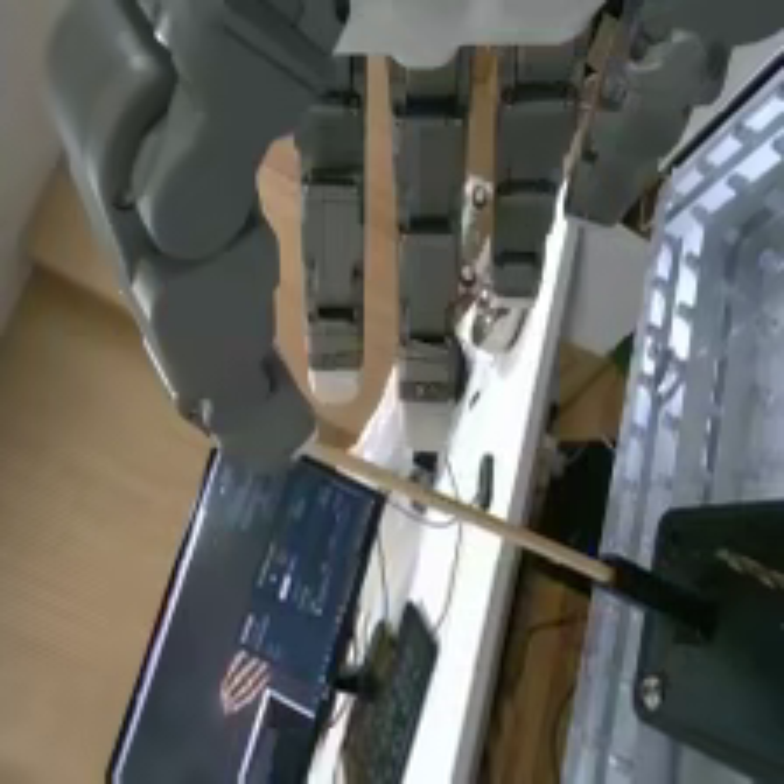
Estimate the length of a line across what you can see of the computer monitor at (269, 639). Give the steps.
Real size: about 32.7 cm
Endpoints: (166, 605), (342, 663)
Apparent size = sqrt((342 - 166)^2 + (663 - 605)^2) = 185 px
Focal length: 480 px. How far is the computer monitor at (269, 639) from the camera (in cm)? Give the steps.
Depth = focal length * real size / apparent size = 480 * 32.7 / 185 = 84.8 cm
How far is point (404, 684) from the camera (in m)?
0.69
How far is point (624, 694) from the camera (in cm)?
22.9
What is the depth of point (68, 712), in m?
2.31
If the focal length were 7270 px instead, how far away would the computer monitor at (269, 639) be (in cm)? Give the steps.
Depth = focal length * real size / apparent size = 7270 * 32.7 / 185 = 1285.0 cm
